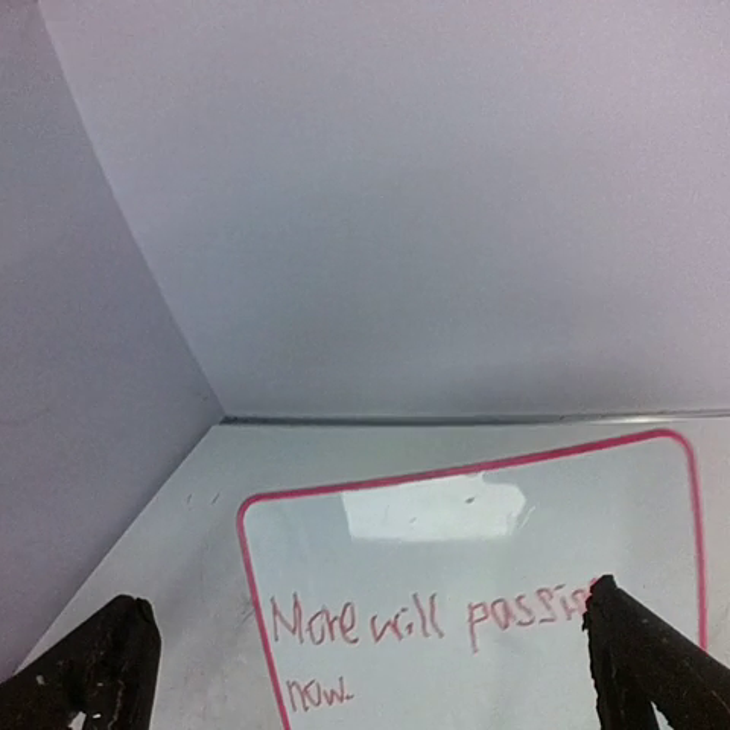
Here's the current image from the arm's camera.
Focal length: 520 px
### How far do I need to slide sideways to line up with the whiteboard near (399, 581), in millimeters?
Right: 23 millimeters

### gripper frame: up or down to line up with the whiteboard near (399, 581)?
Down

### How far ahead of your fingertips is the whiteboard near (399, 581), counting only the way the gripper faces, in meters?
About 0.195 meters

